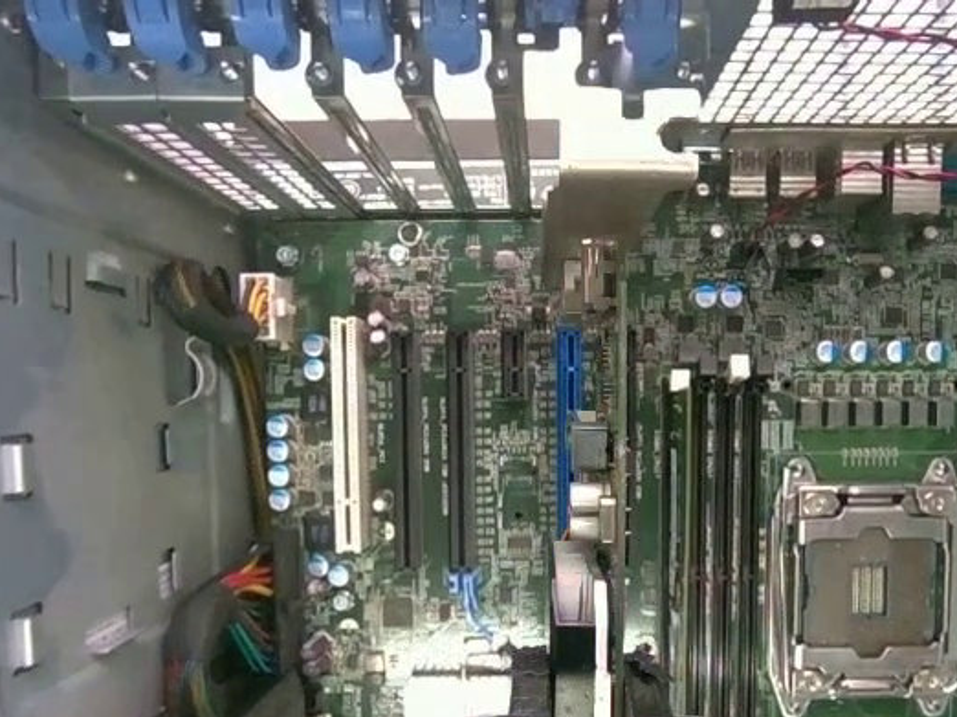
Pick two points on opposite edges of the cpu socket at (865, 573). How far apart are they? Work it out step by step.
Real span ~ 8.3 cm
Edge pixels: (865, 485), (865, 695)
Apparent span = 695 - 485 = 210 px
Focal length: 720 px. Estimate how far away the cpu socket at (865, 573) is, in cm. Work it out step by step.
Distance from the camera = focal length * real span / apparent span = 720 * 8.3 / 210 = 28.5 cm
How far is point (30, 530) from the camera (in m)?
0.160
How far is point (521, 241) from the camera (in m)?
0.271
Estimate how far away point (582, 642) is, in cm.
13.0
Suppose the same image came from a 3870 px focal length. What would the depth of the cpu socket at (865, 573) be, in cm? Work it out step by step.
Distance from the camera = focal length * real span / apparent span = 3870 * 8.3 / 210 = 153.0 cm
